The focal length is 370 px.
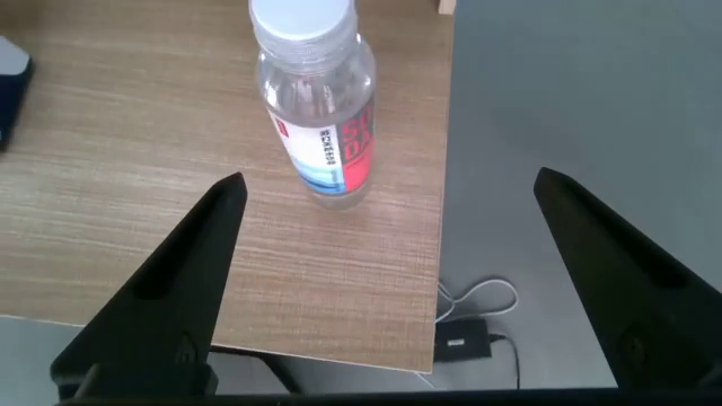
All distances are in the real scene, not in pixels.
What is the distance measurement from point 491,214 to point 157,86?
918 mm

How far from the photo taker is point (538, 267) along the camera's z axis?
1034 millimetres

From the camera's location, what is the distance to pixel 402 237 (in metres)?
0.315

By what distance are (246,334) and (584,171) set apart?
1.130 metres

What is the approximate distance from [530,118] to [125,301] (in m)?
1.244

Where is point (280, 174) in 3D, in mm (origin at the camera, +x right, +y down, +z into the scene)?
(-71, -24, 336)

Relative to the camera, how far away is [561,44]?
1210 mm

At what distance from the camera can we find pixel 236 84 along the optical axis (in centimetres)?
36.6

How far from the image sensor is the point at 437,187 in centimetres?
32.6

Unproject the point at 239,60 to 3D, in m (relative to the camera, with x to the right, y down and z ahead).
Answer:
(-0.121, -0.142, 0.374)

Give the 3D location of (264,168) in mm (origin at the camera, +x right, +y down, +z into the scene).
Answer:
(-86, -29, 338)

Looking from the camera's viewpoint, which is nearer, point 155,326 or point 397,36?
point 155,326

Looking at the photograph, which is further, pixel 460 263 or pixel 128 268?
pixel 460 263

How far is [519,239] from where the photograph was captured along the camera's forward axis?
1.046 metres

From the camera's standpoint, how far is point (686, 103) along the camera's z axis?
1160 millimetres

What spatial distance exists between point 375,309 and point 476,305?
2.590 ft

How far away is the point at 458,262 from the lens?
102.2 cm

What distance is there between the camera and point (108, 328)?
0.224ft

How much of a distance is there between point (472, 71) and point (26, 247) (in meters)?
1.157

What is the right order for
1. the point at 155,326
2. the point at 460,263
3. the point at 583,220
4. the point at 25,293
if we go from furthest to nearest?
the point at 460,263
the point at 25,293
the point at 583,220
the point at 155,326

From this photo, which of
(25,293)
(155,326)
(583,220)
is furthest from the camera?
(25,293)

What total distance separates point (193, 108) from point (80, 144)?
0.112 m

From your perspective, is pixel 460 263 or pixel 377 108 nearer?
pixel 377 108
